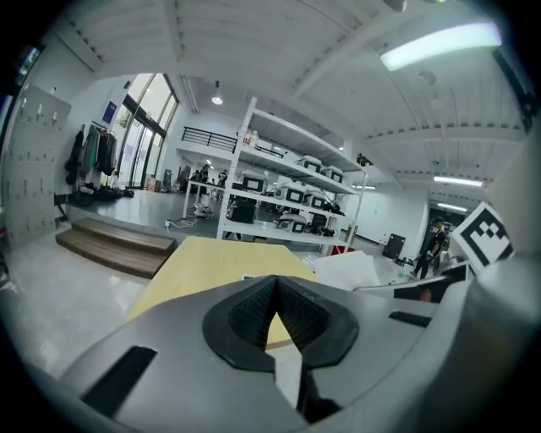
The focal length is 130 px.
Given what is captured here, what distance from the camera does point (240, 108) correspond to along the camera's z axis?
4.76 m

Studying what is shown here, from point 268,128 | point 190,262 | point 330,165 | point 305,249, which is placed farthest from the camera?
point 305,249

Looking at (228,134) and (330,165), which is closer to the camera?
(330,165)

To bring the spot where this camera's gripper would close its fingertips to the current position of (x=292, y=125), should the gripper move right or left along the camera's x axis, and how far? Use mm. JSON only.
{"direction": "right", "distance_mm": 188}

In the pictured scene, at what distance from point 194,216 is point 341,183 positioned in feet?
8.88

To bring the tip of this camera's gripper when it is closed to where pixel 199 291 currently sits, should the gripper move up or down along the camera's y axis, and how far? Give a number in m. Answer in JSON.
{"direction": "down", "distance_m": 0.159}

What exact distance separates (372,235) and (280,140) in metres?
5.16

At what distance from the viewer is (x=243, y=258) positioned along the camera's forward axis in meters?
0.55

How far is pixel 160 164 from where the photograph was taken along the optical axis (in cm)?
440.1

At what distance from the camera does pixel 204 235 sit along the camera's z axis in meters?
1.69

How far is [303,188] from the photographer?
1.48m

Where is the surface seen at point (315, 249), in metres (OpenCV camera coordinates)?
(0.865, 0.705, 2.530)

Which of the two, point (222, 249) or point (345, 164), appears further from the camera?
point (345, 164)

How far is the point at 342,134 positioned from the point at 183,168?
7715mm

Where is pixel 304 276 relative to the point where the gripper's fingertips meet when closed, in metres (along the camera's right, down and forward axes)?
(0.121, 0.207, 0.388)

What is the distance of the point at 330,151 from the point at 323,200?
0.67 meters

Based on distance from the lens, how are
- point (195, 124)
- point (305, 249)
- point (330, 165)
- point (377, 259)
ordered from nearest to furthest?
1. point (330, 165)
2. point (305, 249)
3. point (377, 259)
4. point (195, 124)

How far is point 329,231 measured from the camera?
6.641 feet

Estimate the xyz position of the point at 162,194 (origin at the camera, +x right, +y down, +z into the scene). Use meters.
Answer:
(-4.352, -0.793, 4.027)

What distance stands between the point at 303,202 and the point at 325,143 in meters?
0.80

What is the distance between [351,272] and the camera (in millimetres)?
149

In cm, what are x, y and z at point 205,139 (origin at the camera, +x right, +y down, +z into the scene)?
(-360.1, -398.0, 569.4)

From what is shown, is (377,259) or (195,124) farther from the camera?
(195,124)

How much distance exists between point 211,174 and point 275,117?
6794mm

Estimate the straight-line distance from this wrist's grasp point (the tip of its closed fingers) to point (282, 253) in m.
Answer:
0.62

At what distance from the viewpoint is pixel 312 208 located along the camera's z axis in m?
1.47

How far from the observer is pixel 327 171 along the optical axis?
5.350 ft
